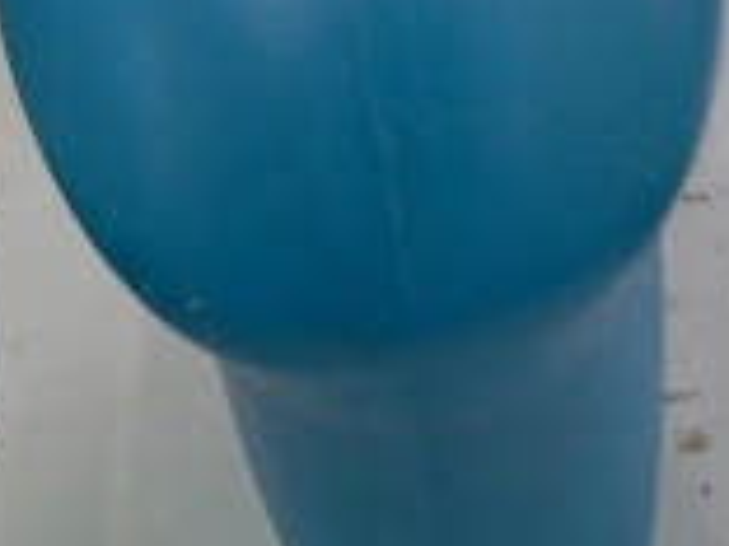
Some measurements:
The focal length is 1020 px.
**Work out which of the spot at pixel x=250, y=539 and the spot at pixel x=278, y=357 is closer to the camera.**
spot at pixel x=278, y=357

**How far does the spot at pixel x=39, y=501 lie from the point of view of this shot? I need it in inches. Leave out the unit.**
8.7

**the depth at the spot at pixel x=684, y=119? I need it in inches. Leave out the unit.**
2.4

**Between the spot at pixel x=460, y=501 and the spot at pixel x=693, y=30, which is further from where the shot was taken?**
spot at pixel x=460, y=501

**Is the separation between the spot at pixel x=189, y=319 and the camera under 1 inch? (Y/N)**
N.

